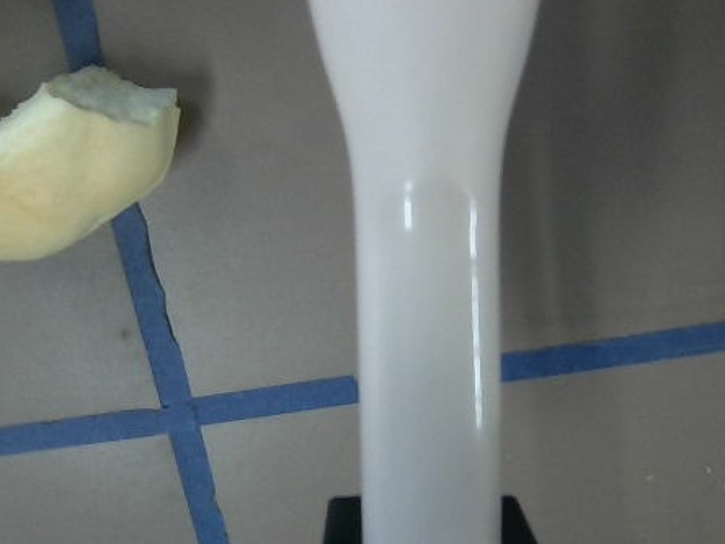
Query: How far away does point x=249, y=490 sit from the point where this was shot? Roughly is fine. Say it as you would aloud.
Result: Twenty-four centimetres.
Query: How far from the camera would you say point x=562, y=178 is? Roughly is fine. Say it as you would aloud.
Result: Twenty-one centimetres.
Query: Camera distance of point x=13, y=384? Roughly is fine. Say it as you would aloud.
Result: Twenty-three centimetres.
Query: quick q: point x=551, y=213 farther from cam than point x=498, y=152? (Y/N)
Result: Y.
